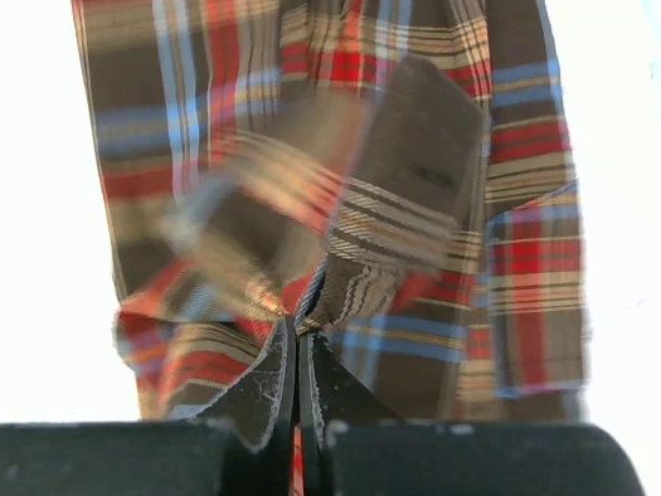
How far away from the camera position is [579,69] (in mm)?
312

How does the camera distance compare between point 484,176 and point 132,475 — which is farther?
point 484,176

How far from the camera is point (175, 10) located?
28.4 centimetres

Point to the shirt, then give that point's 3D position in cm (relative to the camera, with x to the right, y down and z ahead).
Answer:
[411,129], at (2.2, -3.3, 14.0)

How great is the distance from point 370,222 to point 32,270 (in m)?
0.254

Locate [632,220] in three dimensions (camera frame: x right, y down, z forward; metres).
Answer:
(0.186, -0.016, 0.311)

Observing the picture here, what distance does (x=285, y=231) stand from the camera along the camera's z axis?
0.563 feet

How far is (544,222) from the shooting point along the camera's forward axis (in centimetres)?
29.0

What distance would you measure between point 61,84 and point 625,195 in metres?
0.354

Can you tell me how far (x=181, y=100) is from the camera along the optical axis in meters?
0.283

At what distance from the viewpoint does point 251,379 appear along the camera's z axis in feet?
0.323

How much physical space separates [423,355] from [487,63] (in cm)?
17.0

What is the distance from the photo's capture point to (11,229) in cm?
29.3

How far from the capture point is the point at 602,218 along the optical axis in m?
0.310

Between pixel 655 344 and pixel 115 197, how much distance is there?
340mm

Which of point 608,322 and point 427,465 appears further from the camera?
point 608,322

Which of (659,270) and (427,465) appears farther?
(659,270)

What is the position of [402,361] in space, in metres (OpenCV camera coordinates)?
(0.041, 0.065, 0.279)
